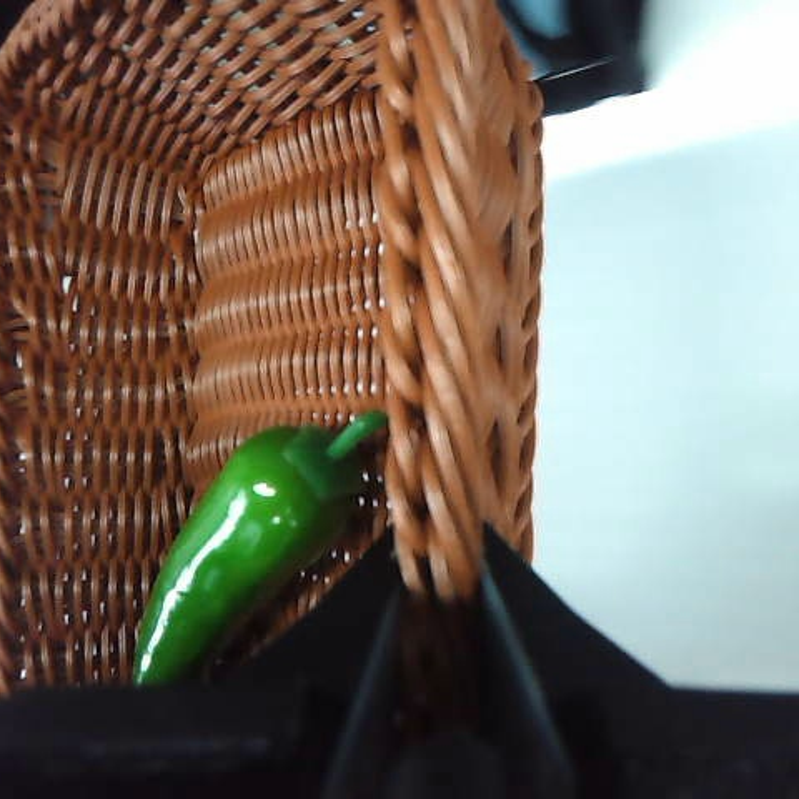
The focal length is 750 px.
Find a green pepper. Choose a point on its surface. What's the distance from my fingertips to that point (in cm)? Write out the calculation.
Where the fingertips would meet: at (445, 577), depth ≈ 12.3 cm
Green pepper: at (240, 546), depth ≈ 17.7 cm
Forward = object depth − fingertip depth = 17.7 − 12.3 = 5.4 cm
Right of the fingertips ≈ -4.8 cm
Down from the fingertips ≈ 0.6 cm
Distance = √(forward² + right² + down²) = √(5.4² + (-4.8)² + 0.6²) = 7.2 cm
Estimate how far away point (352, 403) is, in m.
0.192
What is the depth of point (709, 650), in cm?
27.6
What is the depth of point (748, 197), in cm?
34.5
